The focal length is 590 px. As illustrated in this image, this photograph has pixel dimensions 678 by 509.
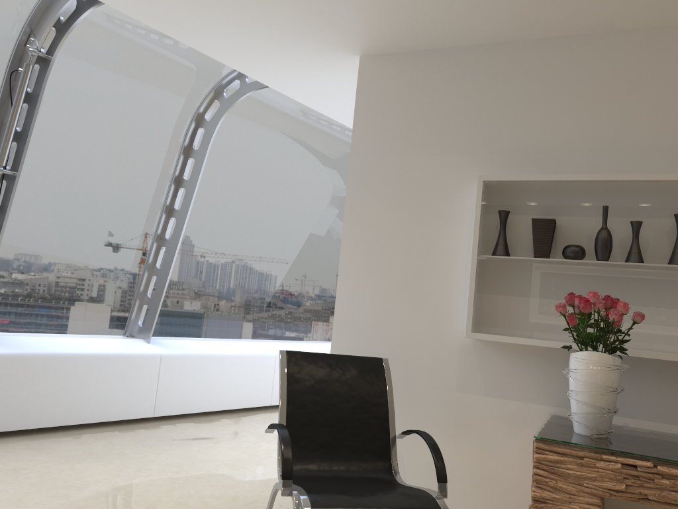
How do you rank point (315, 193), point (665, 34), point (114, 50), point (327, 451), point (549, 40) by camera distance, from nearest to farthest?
1. point (327, 451)
2. point (665, 34)
3. point (549, 40)
4. point (114, 50)
5. point (315, 193)

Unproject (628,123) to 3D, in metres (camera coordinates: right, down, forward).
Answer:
(1.58, -0.71, 3.20)

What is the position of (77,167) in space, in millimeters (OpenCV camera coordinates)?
(-2174, -725, 4887)

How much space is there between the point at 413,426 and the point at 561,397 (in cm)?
86

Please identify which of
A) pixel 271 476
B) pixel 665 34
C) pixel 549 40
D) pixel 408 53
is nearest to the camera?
pixel 665 34

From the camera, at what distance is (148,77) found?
499 centimetres

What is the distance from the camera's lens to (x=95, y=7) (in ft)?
12.8

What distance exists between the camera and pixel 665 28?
319 centimetres

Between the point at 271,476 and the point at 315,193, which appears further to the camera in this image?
the point at 315,193

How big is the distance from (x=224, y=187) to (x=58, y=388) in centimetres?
247

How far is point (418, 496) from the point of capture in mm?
2502

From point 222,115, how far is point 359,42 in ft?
6.55

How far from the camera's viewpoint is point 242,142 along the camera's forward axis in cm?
604

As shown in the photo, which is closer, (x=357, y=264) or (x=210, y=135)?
(x=357, y=264)

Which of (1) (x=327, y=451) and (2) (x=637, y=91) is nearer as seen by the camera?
(1) (x=327, y=451)

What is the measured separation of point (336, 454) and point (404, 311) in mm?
1011

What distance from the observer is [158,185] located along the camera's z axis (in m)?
5.50

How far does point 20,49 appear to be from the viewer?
4.25 metres

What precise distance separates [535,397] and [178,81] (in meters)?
3.91

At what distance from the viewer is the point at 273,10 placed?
3.45 metres

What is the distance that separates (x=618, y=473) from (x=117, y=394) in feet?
13.5

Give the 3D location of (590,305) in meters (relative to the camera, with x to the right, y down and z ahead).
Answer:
(1.12, 0.23, 2.62)

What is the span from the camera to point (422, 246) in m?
3.60
